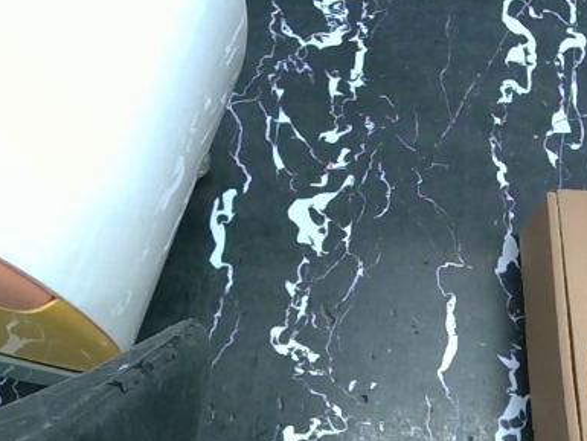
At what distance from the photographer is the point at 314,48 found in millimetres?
469

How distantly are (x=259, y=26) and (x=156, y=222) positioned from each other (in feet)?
0.789

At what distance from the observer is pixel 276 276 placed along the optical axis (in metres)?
0.398

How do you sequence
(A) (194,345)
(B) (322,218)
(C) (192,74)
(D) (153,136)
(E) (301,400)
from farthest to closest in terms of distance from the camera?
(B) (322,218), (E) (301,400), (C) (192,74), (D) (153,136), (A) (194,345)

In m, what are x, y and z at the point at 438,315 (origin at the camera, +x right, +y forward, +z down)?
(0.087, 0.384, 0.056)

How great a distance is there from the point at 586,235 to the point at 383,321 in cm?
12.6

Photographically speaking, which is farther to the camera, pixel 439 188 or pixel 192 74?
pixel 439 188

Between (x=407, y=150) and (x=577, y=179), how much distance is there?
116 mm

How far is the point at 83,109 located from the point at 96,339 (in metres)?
0.078

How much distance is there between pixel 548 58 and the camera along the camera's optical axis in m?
0.462

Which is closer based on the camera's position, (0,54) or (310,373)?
(0,54)

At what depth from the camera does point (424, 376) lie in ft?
1.210

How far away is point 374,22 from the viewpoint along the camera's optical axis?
0.478m

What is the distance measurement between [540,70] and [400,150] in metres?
0.126

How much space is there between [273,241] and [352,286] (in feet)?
0.181

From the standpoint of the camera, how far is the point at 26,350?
0.876ft

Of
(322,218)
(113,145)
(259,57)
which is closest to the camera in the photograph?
(113,145)

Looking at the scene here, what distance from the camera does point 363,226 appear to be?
0.410m

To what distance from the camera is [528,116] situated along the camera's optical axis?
442mm

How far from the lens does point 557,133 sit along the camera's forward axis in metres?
0.436

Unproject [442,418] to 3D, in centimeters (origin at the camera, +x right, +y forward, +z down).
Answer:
(8.4, 35.8, 11.2)

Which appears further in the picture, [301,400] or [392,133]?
[392,133]

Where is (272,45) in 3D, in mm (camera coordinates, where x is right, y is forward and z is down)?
(-12, 470, -120)
